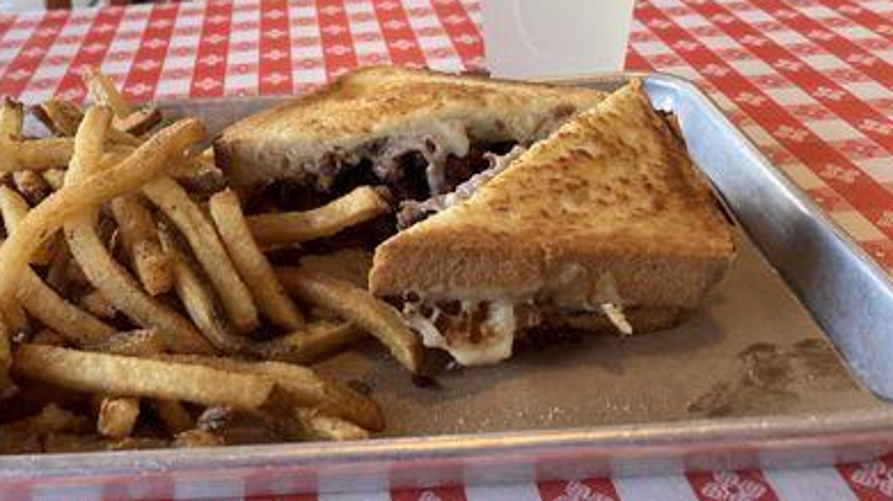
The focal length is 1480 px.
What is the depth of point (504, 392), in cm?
44.3
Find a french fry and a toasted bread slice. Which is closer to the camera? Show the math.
French fry: pixel (140, 376), depth ≈ 42.0 cm
Toasted bread slice: pixel (390, 122), depth ≈ 53.1 cm
Comparison: 42.0 < 53.1
Closer to the camera: french fry
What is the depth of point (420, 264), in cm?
44.9
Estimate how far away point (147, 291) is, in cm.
46.7
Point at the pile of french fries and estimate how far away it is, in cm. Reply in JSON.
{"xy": [138, 282], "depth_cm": 47.5}
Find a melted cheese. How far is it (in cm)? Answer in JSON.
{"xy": [465, 328], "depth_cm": 45.2}
